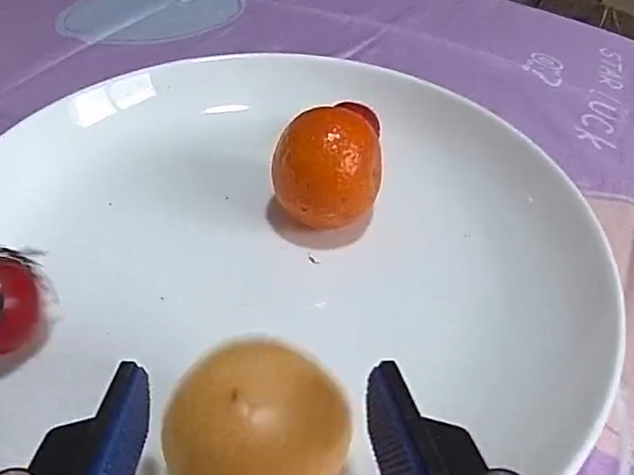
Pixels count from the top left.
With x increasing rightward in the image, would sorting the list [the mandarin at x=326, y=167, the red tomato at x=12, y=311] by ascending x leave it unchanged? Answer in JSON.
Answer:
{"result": "no"}
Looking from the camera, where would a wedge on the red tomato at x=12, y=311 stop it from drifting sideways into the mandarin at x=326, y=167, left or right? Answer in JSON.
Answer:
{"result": "right"}
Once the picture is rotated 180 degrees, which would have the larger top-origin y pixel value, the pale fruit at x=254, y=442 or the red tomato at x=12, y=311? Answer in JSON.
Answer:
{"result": "the red tomato"}
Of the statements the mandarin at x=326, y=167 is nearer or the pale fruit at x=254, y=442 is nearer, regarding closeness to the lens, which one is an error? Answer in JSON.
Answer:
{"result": "the mandarin is nearer"}
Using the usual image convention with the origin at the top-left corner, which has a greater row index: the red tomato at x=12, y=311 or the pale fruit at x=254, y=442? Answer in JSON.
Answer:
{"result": "the pale fruit"}
